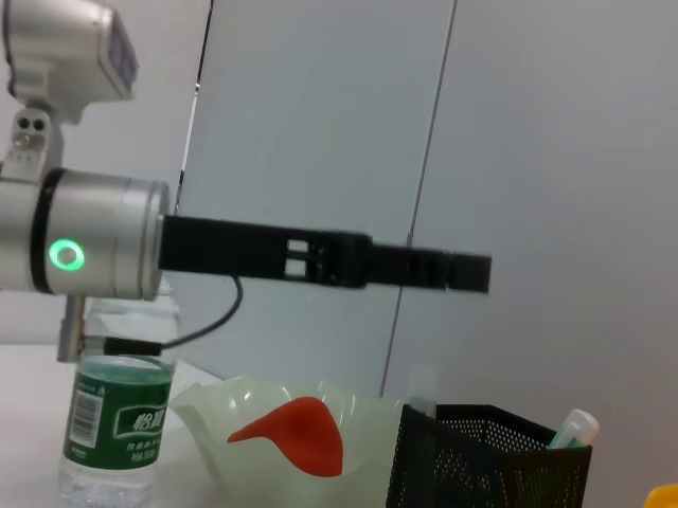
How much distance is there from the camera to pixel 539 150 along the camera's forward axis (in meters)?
0.530

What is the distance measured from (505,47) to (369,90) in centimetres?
15.7

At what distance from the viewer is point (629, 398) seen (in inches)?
18.25

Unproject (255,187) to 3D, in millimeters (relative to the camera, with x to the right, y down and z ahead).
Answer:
(-110, -82, 780)

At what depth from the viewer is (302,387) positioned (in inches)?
23.41

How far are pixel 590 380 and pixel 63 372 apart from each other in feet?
1.745

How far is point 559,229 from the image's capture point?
1.678ft

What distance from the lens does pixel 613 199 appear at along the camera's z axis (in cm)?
48.5

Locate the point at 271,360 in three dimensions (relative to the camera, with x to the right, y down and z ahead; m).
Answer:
(-0.085, 0.119, 0.728)

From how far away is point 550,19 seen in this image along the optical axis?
21.12 inches

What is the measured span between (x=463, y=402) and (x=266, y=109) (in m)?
0.428

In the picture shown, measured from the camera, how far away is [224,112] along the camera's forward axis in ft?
2.752

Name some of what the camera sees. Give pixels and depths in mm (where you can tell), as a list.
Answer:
- pen holder (487, 466): 297 mm
- clear bottle (118, 423)

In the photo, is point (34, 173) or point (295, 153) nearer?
point (34, 173)

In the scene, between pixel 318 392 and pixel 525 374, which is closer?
pixel 525 374

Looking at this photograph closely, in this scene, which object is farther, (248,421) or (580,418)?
(248,421)

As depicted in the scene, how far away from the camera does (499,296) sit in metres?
0.541
